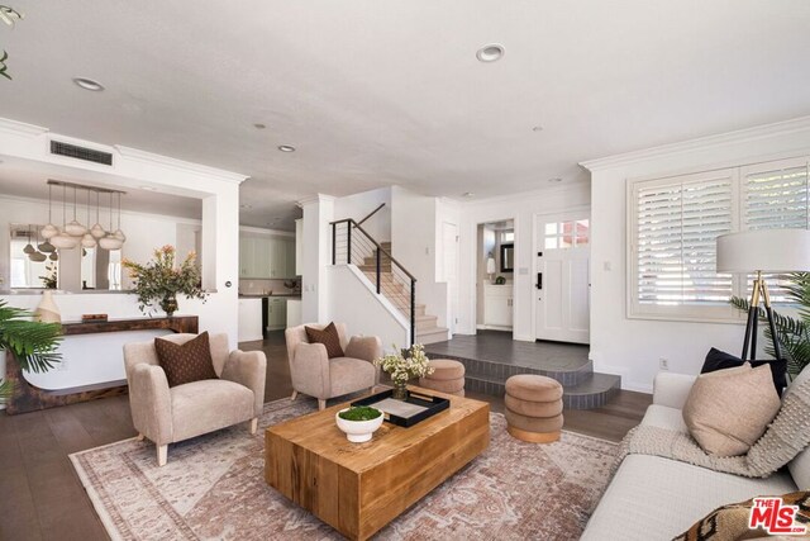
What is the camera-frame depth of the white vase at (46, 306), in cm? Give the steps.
Edge pixels: (47, 289), (47, 323)
Physical size across the view ≈ 34.0 cm
Apparent size = 323 − 289 = 34 px
Focal length ≈ 390 px
Distance = focal length × physical size ÷ apparent size = 390 × 34.0 ÷ 34 = 390.0 cm
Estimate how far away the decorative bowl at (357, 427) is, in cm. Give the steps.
Edge pixels: (335, 416), (384, 416)
Physical size across the view ≈ 26.4 cm
Apparent size = 384 − 335 = 49 px
Distance = focal length × physical size ÷ apparent size = 390 × 26.4 ÷ 49 = 210.1 cm
